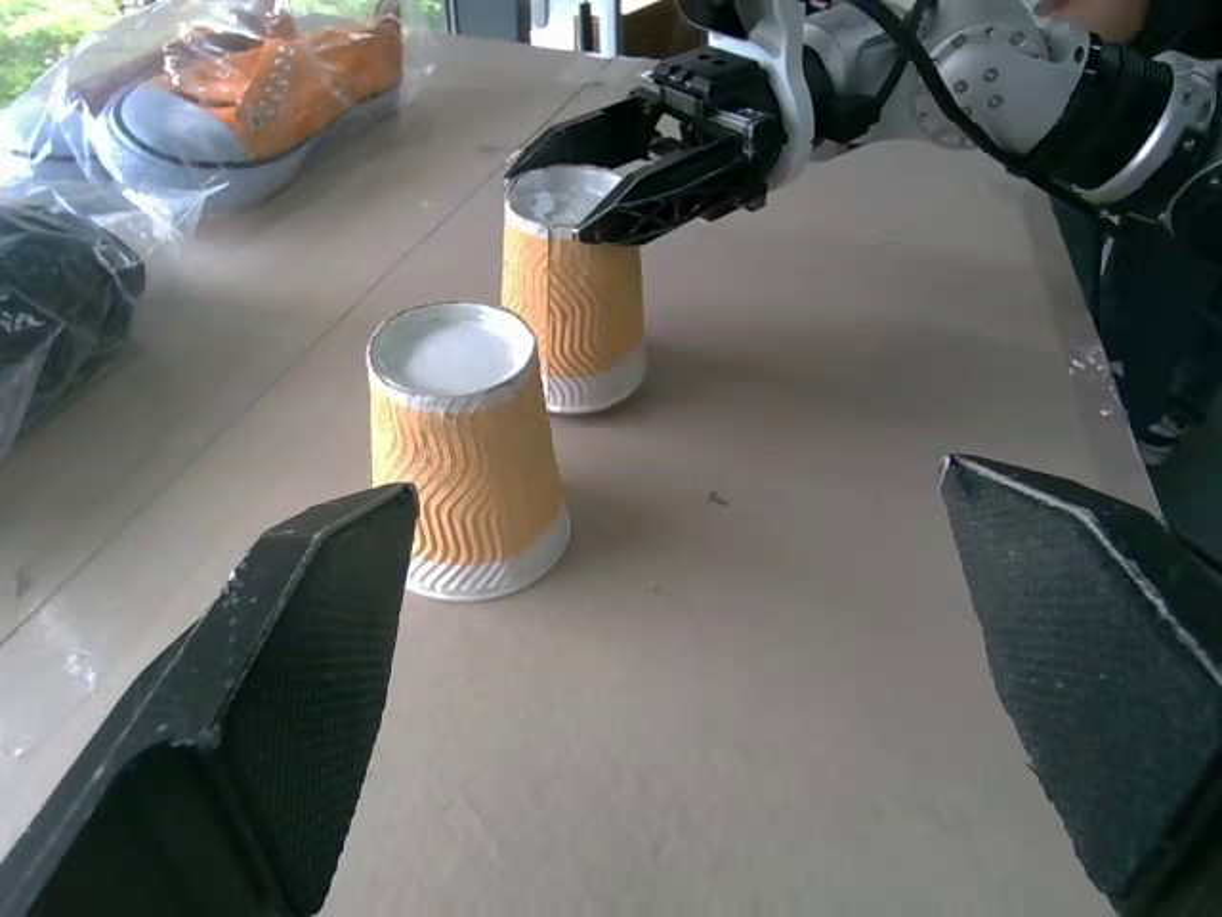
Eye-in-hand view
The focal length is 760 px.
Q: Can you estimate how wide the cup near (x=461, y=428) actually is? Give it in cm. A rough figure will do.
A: Around 6cm
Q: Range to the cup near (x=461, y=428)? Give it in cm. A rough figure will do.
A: Around 22cm
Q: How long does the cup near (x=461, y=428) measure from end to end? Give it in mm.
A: Around 103mm
